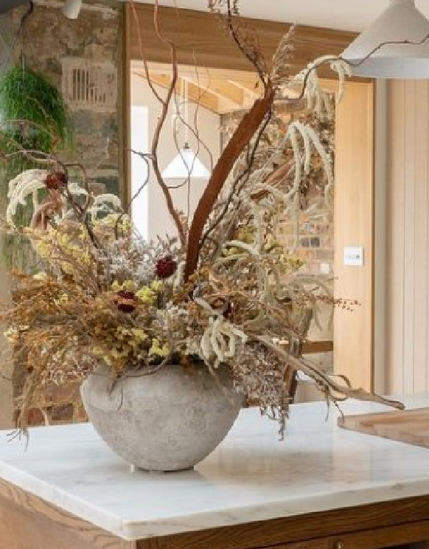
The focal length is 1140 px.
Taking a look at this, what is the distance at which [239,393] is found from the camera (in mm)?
2140

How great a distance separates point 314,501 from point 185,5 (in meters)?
3.63

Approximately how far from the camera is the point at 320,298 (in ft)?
7.15

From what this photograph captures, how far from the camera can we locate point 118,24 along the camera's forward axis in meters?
4.98

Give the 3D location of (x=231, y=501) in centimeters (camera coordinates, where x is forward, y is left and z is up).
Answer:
(192, -3, -39)

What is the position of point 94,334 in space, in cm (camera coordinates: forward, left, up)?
(207, 22, -11)

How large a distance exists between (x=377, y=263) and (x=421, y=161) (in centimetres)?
59

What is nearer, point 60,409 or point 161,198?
point 60,409

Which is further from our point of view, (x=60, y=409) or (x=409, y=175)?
(x=409, y=175)

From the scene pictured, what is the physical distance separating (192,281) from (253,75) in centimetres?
342

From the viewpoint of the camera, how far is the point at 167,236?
2312 mm

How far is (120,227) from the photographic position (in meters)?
2.24

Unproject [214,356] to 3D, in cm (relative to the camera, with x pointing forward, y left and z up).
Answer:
(208, 0, -15)

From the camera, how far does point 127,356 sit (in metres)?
2.06

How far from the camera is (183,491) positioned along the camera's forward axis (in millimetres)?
2007

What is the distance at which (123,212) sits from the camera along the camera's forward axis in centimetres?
232

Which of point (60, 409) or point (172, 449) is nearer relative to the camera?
point (172, 449)

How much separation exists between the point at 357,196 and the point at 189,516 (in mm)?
4326

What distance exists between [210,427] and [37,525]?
399mm

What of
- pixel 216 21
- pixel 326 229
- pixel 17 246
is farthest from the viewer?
pixel 326 229

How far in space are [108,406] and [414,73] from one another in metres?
1.60

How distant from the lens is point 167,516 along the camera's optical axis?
1.83 metres

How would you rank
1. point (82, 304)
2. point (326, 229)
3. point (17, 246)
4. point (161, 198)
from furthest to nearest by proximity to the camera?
1. point (161, 198)
2. point (326, 229)
3. point (17, 246)
4. point (82, 304)
